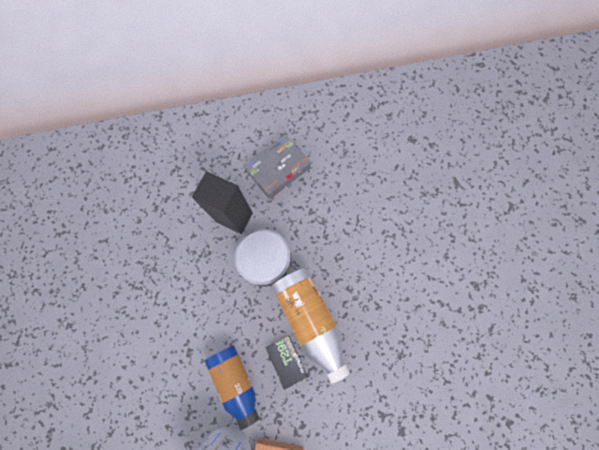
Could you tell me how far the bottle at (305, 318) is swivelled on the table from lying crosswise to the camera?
62 degrees

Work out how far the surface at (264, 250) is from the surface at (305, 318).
11.9cm

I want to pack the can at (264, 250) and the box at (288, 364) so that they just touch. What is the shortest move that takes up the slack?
8.0cm

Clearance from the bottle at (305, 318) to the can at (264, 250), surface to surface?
0.4cm

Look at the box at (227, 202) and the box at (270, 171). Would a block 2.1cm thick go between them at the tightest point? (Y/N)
Y

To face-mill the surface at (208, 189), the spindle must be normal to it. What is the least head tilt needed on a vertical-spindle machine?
0 degrees

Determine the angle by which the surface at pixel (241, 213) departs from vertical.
0 degrees

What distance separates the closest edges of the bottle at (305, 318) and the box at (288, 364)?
1.4cm

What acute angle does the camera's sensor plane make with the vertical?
76 degrees

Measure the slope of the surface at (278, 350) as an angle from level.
0 degrees

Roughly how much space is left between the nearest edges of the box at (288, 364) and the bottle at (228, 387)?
3.8cm

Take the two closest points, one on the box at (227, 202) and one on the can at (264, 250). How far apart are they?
1.3cm

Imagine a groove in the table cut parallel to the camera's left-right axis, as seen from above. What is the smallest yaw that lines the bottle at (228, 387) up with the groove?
63 degrees

